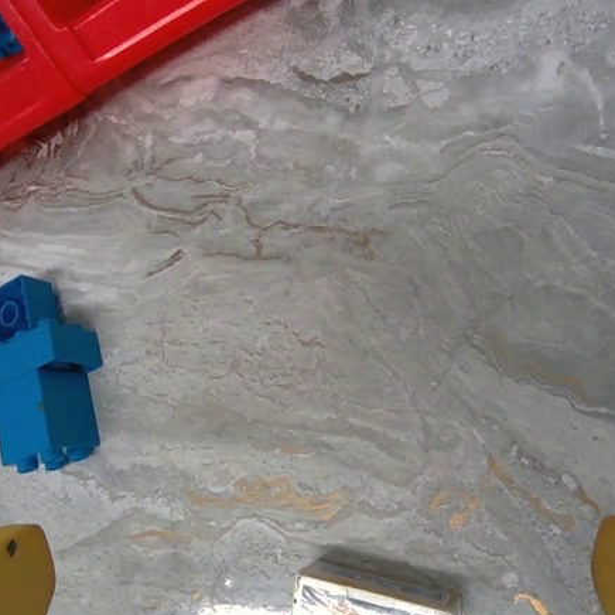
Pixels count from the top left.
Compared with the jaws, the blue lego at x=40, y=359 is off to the left.
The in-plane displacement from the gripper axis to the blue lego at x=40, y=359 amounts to 13.0cm to the left and 4.6cm down.
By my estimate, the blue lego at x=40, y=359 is 25.7cm from the camera.
